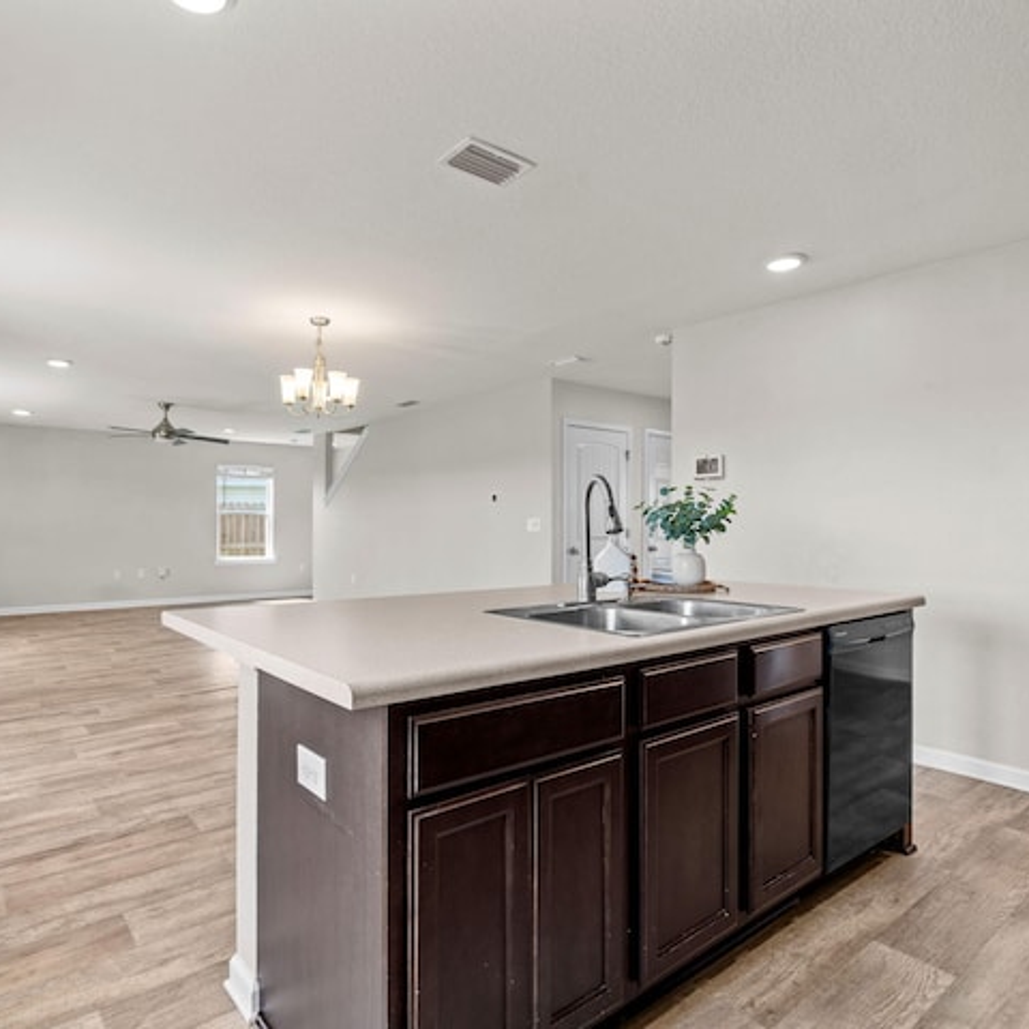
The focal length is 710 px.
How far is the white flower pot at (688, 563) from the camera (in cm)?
263.9
